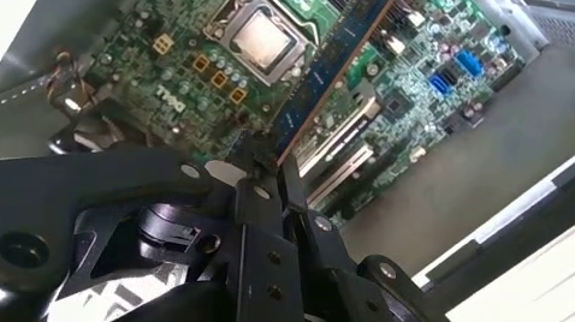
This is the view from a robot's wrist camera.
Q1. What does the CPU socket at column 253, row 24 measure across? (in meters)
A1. 0.048 meters

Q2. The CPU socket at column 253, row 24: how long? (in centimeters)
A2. 6.8 centimeters

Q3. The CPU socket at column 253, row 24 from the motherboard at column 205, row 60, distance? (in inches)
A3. 1.8 inches

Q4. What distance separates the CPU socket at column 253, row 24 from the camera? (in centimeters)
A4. 34.7 centimeters

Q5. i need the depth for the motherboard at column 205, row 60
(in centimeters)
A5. 36.0 centimeters

